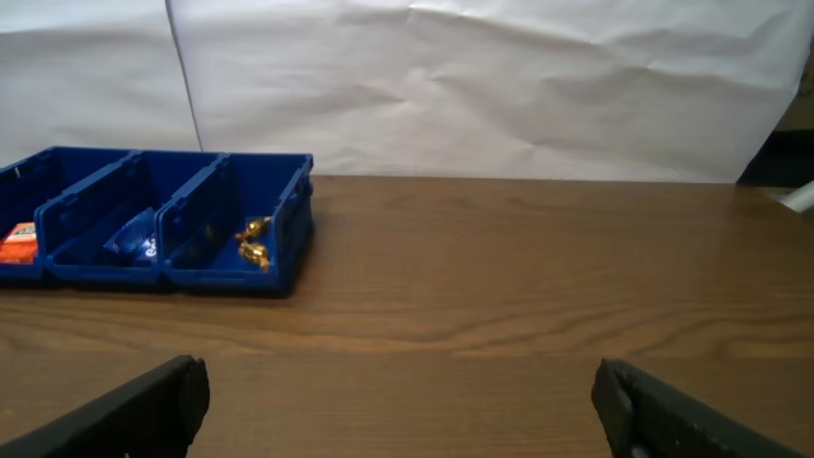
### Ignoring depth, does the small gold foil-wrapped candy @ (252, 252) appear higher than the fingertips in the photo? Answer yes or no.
Yes

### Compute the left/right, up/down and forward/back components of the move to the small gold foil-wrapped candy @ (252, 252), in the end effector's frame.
Left by 6.3 in; down by 5.6 in; forward by 11.2 in

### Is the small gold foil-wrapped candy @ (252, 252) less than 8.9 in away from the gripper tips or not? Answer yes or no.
No

